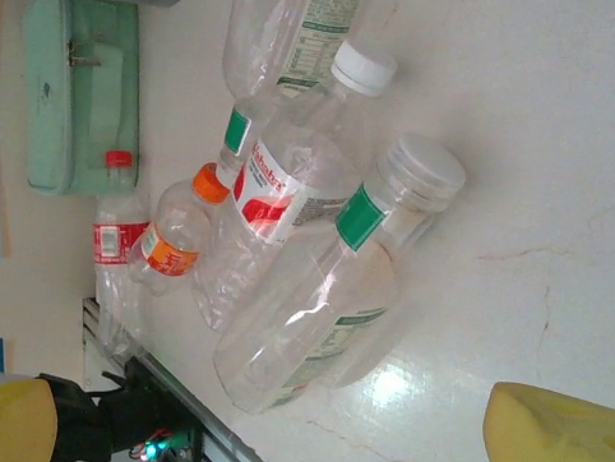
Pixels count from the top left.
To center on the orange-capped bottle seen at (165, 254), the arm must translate left.
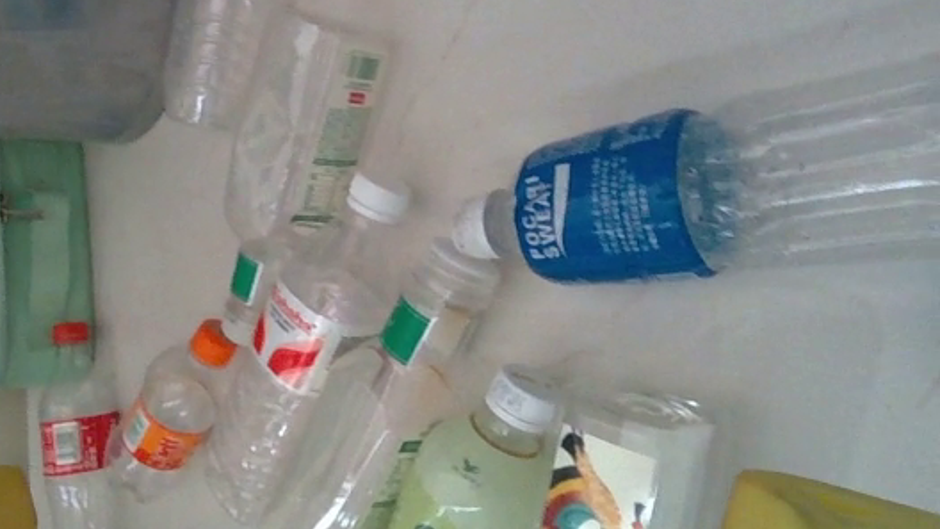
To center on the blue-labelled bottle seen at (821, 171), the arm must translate right.
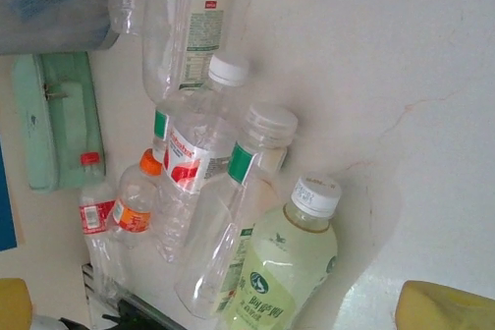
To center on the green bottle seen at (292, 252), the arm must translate right.
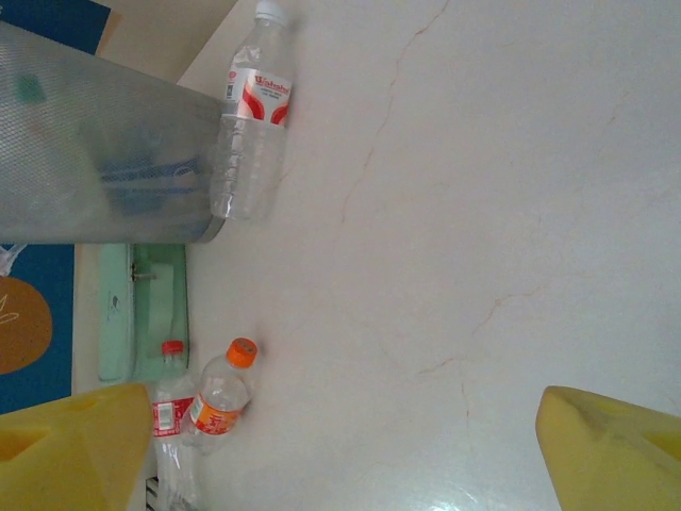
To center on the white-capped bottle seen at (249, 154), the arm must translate left.
